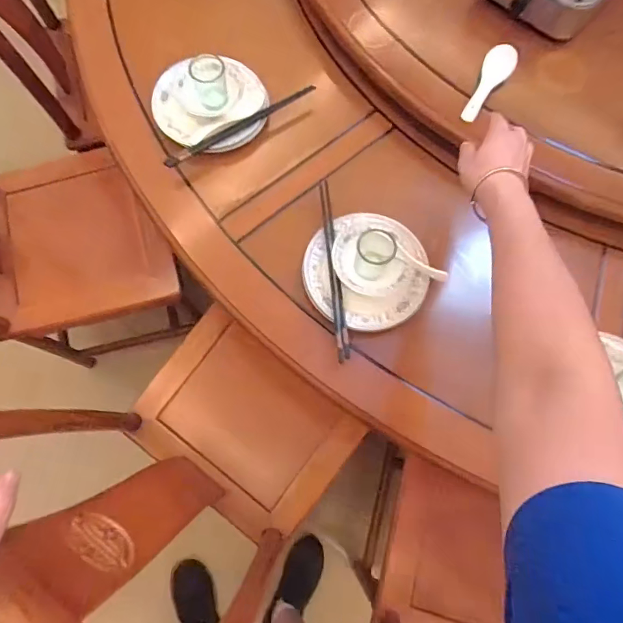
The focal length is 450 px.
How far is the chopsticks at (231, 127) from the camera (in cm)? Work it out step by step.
Edges: (164, 165), (315, 87)
Physical size ≈ 25.9 cm
Size in the image = √((315 − 164)² + (165 − 87)²) = 170 px
Depth = focal length × physical size / size in the image = 450 × 25.9 / 170 = 68.6 cm
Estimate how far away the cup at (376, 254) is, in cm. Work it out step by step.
Edges: (373, 228), (373, 281)
Physical size ≈ 7.2 cm
Size in the image = 281 − 228 = 53 px
Depth = focal length × physical size / size in the image = 450 × 7.2 / 53 = 61.1 cm
